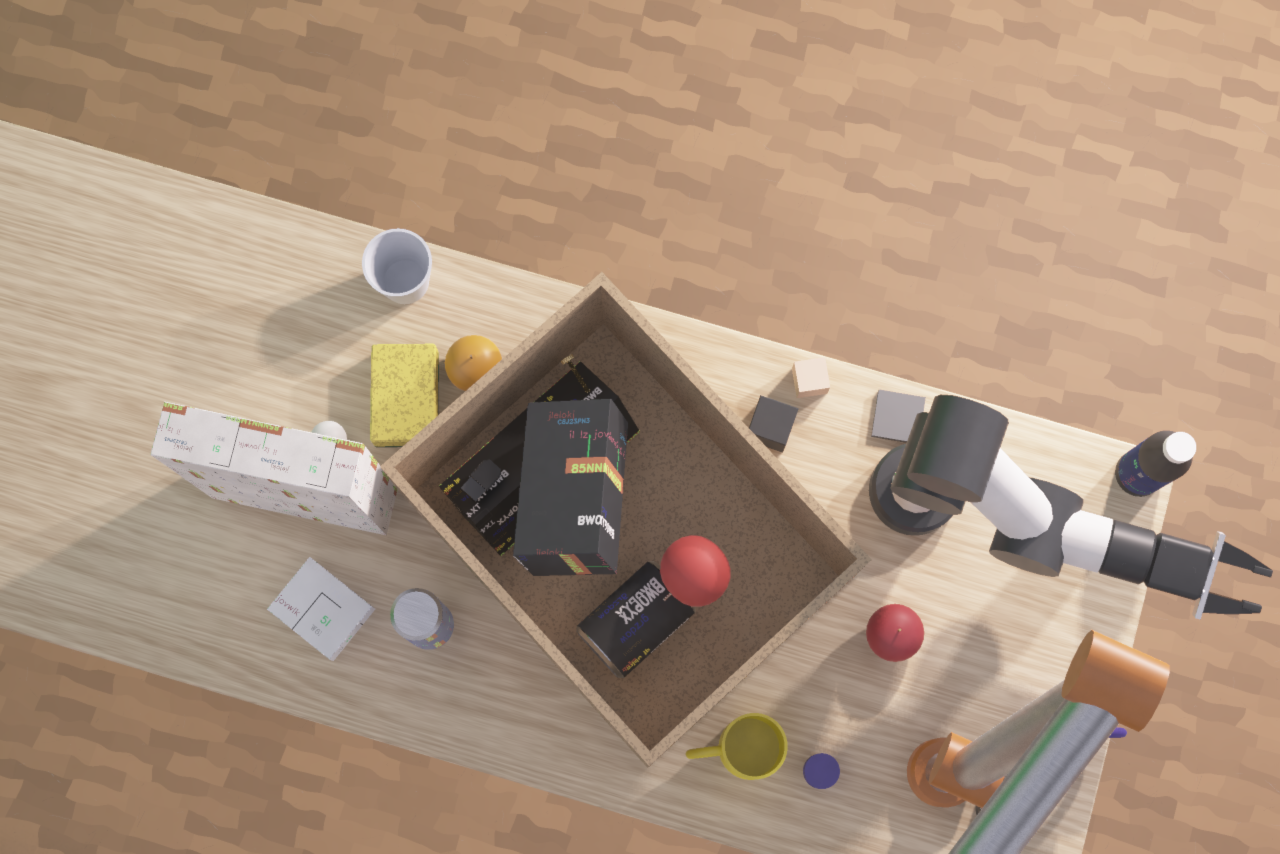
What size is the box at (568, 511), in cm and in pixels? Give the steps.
Physical size ≈ 17.7 cm
Opposite edges: (564, 574), (577, 400)
Apparent size = √((577 − 564)² + (574 − 400)²) = 174 px
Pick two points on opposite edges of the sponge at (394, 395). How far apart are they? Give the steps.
Physical size ≈ 7.2 cm
Opposite edges: (371, 395), (438, 395)
Apparent size = 438 − 371 = 67 px
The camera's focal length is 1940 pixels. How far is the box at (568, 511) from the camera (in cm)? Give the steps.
Distance from the camera = focal length × physical size ÷ apparent size = 1940 × 17.7 ÷ 174 = 197.3 cm
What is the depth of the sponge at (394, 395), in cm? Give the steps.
Distance from the camera = focal length × physical size ÷ apparent size = 1940 × 7.2 ÷ 67 = 208.5 cm
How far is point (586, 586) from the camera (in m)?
2.09
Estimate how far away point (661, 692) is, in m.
2.07
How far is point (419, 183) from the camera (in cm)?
309.5
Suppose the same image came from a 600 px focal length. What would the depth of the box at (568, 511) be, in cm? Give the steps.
Distance from the camera = focal length × physical size ÷ apparent size = 600 × 17.7 ÷ 174 = 61.0 cm
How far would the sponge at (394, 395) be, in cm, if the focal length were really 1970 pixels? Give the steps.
Distance from the camera = focal length × physical size ÷ apparent size = 1970 × 7.2 ÷ 67 = 211.7 cm
